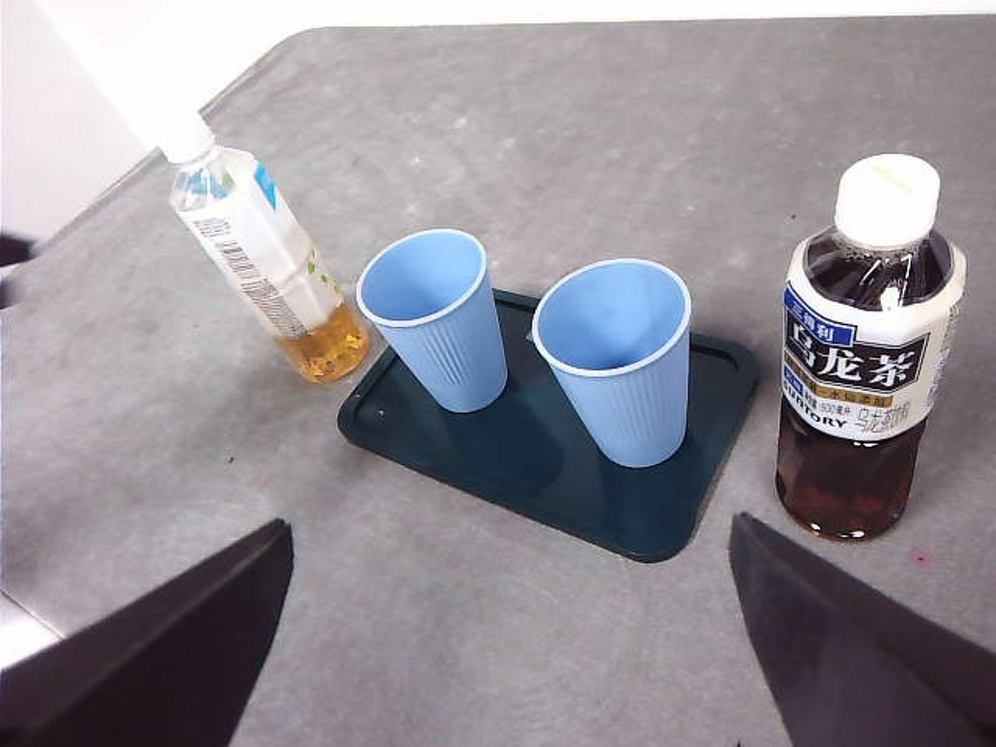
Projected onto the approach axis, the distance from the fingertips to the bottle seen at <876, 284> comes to 0.139 meters.
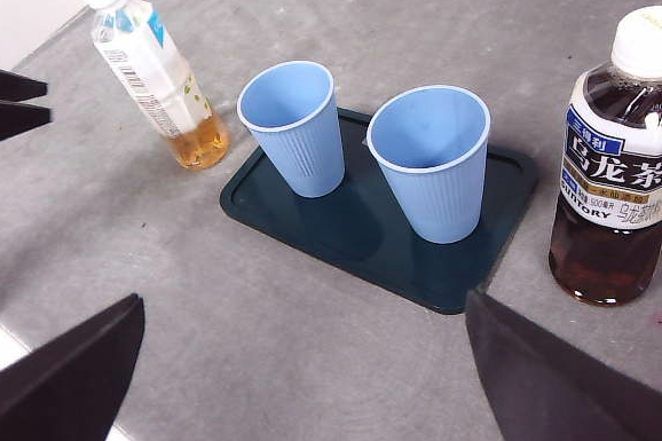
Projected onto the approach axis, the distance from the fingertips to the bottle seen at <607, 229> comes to 0.160 meters.
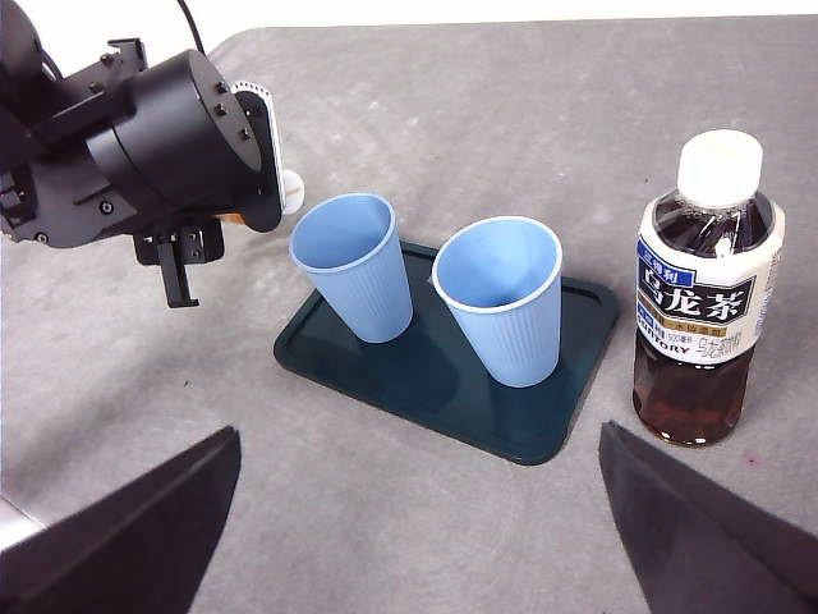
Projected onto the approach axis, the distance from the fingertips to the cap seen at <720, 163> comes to 0.137 meters.
